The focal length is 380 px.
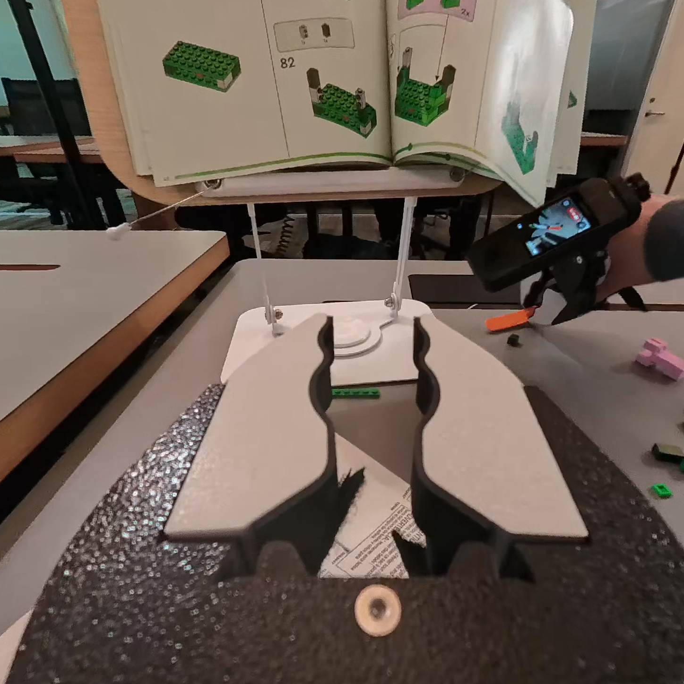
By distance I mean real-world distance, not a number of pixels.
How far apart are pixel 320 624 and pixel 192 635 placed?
16 mm

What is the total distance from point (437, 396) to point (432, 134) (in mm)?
227

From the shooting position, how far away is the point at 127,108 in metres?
0.27

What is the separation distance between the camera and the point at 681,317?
0.43 metres

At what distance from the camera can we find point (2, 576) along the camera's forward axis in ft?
0.71

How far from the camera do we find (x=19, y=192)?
228.3 cm

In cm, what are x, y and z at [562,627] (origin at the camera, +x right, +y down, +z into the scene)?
(2.8, 3.6, 4.5)

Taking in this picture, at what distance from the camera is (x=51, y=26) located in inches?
138.49

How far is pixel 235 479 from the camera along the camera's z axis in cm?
7.2

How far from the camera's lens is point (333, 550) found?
0.687 ft

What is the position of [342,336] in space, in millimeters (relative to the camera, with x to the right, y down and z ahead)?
(4, -5, 392)

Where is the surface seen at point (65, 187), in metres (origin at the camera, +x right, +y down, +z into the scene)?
(-1.307, -0.742, 1.979)

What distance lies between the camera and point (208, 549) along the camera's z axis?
62 millimetres

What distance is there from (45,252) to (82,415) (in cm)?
33.0

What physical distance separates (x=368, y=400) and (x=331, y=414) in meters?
0.04

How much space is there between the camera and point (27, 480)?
27.3 cm

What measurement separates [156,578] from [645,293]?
0.63 m

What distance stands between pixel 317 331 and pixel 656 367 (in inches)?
15.28

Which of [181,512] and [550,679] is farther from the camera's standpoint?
[181,512]
